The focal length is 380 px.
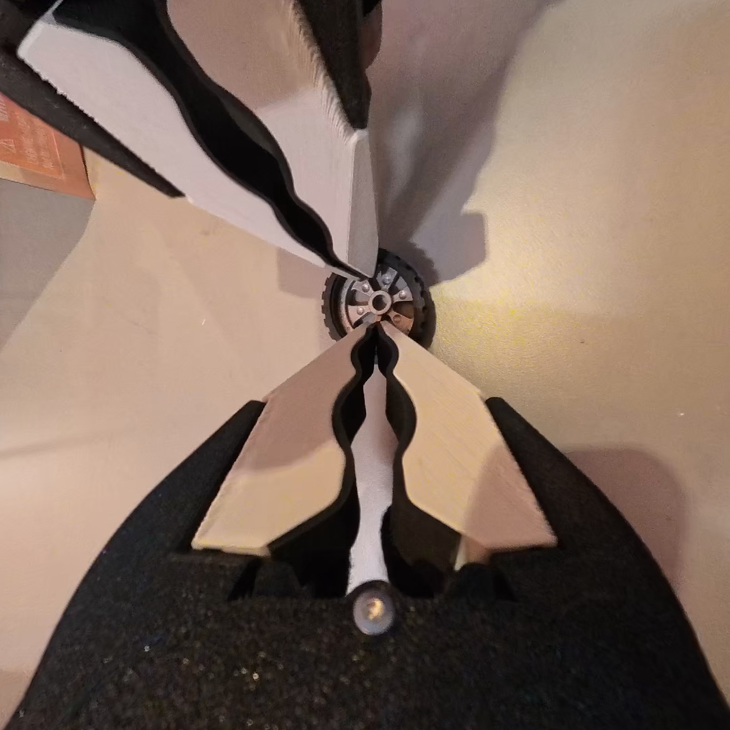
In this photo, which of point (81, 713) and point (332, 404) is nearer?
point (81, 713)

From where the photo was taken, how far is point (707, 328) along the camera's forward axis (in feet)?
0.375

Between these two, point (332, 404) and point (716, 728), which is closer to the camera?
point (716, 728)

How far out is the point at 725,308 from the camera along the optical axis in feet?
0.369

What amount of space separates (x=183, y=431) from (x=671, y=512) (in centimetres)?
20.8

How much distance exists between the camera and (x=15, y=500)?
250mm

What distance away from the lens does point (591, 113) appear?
130mm

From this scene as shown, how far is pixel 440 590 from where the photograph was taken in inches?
5.67

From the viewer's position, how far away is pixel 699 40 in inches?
4.65

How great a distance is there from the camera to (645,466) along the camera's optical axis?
0.119 metres

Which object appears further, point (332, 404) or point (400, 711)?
point (332, 404)

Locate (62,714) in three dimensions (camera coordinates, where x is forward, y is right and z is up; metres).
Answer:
(0.046, -0.036, -0.042)

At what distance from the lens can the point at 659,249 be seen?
0.394ft

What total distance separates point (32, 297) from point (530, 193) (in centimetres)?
29.4

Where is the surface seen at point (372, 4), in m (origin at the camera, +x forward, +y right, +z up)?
(0.085, 0.002, 0.080)

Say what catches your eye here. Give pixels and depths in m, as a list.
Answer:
- cream worktop [590, 358]: 0.127 m
- orange printed box [15, 134]: 0.208 m
- small toy wheel [379, 300]: 0.153 m

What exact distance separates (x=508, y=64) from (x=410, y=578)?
20.2cm

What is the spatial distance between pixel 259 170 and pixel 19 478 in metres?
0.265
